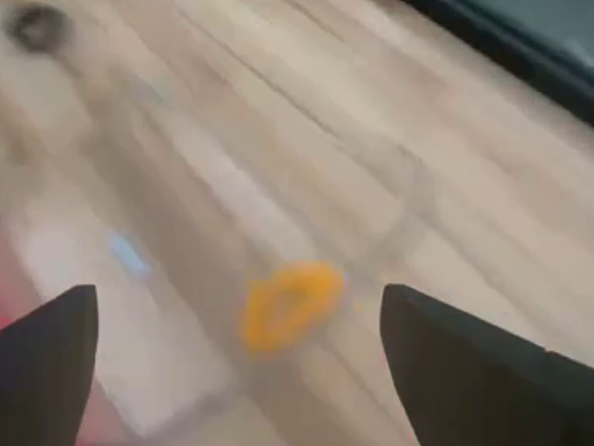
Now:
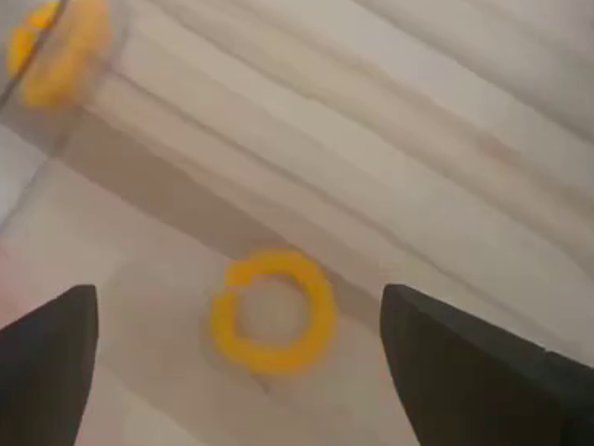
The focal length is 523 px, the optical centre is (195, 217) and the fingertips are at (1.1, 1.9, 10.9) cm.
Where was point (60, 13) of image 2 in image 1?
[298, 284]
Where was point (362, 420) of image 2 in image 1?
out of view
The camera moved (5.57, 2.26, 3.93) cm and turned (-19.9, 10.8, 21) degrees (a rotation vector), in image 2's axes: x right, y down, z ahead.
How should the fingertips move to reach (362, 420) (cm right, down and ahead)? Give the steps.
In image 1: out of view, so can't triangulate
Estimated depth: about 22.7 cm
Right of the camera = (x - centre x) * depth / focal length = (362 - 195) * 22.7 / 523 = 7.2 cm
Down from the camera = (y - centre y) * depth / focal length = (420 - 217) * 22.7 / 523 = 8.8 cm
From the fingertips = (right, down, depth) - fingertips = (7.2, 8.8, 22.7) - (1.1, 1.9, 10.9) = (6.1, 6.9, 11.8) cm
Between the fingers? no
